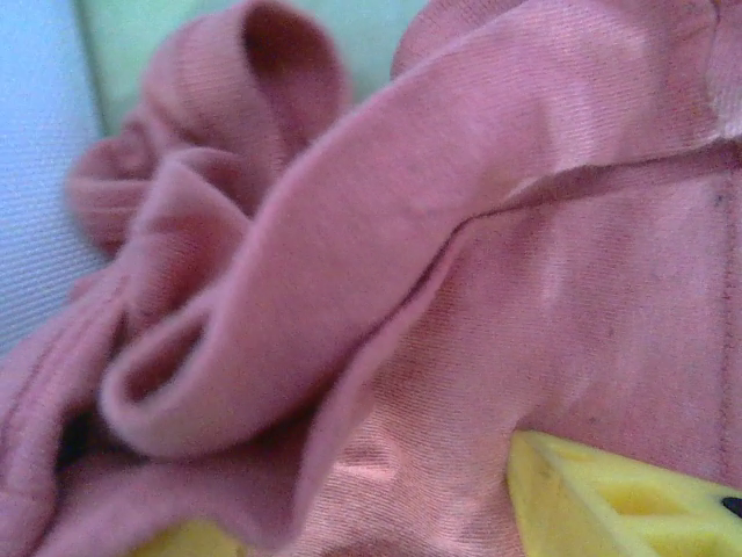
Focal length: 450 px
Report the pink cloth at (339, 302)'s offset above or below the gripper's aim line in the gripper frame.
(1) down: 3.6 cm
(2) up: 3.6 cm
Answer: (2)
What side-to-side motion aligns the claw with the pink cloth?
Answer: left: 0.8 cm
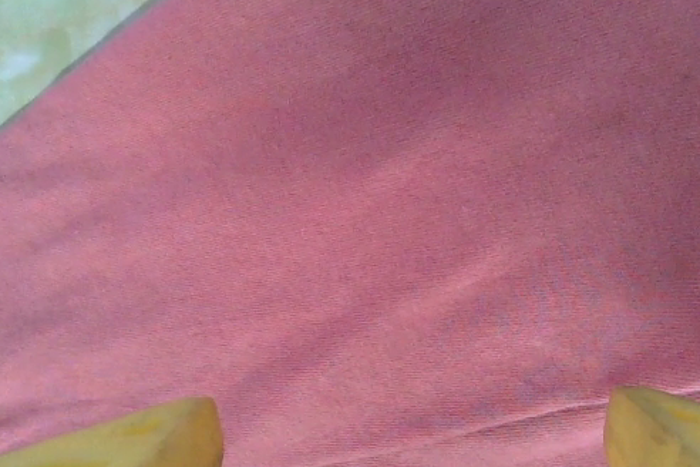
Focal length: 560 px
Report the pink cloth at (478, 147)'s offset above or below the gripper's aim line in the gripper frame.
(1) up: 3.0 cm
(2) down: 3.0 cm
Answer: (1)
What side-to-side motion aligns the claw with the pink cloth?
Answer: right: 1.6 cm
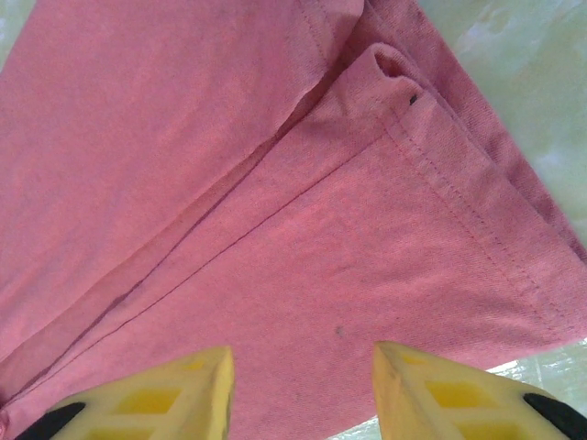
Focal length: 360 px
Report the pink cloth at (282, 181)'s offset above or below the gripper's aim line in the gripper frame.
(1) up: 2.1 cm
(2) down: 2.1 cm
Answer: (1)
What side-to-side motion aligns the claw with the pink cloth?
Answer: left: 0.8 cm
